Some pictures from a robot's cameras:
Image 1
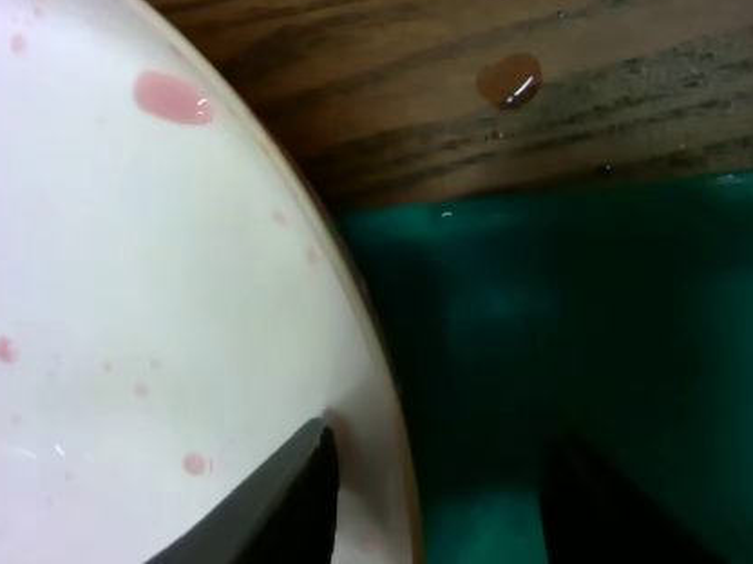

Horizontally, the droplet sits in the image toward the right.
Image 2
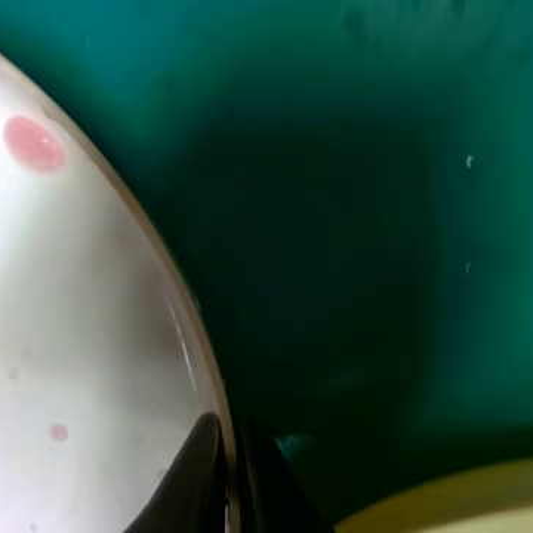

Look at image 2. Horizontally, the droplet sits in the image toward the left.
